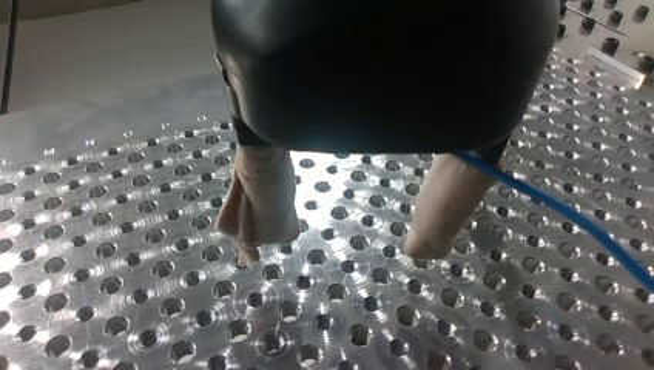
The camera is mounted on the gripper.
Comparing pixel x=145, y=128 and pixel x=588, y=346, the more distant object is pixel x=145, y=128.
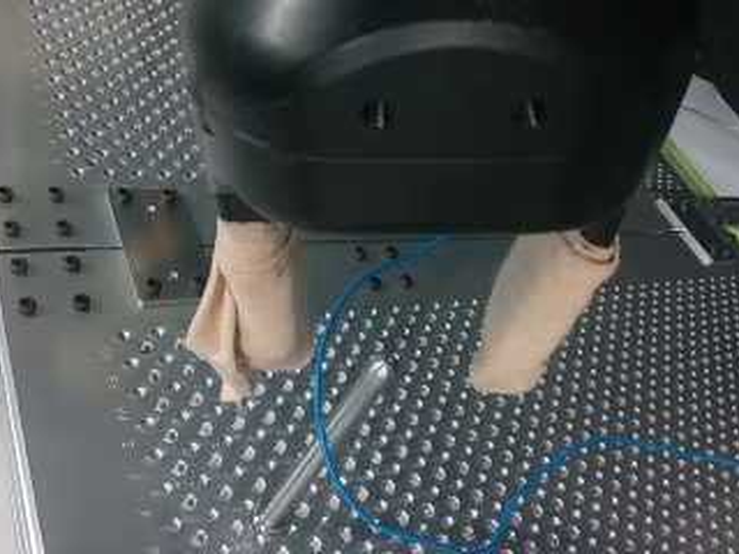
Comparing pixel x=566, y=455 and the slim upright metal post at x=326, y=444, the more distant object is pixel x=566, y=455.
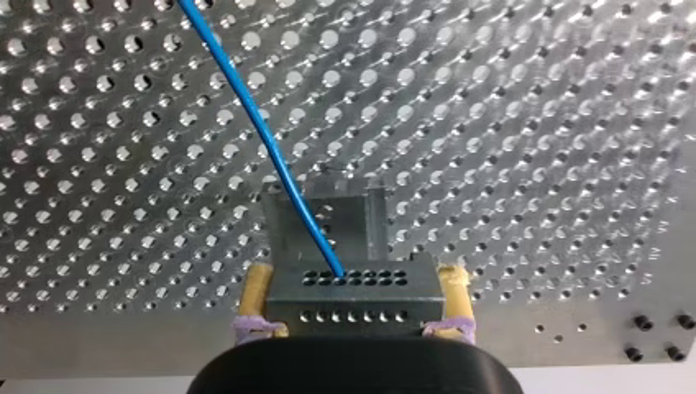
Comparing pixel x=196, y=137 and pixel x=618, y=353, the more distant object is pixel x=618, y=353.
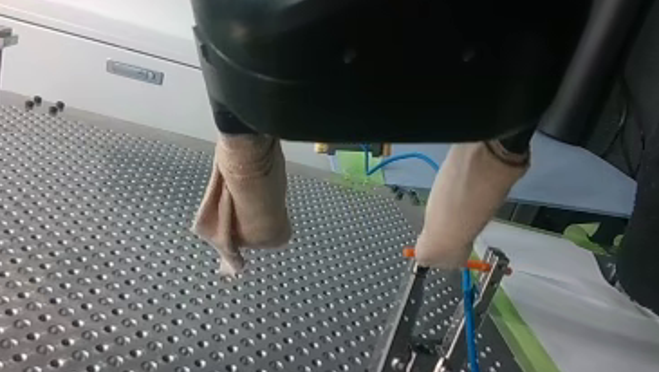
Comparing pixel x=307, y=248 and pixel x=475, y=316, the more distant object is pixel x=307, y=248.
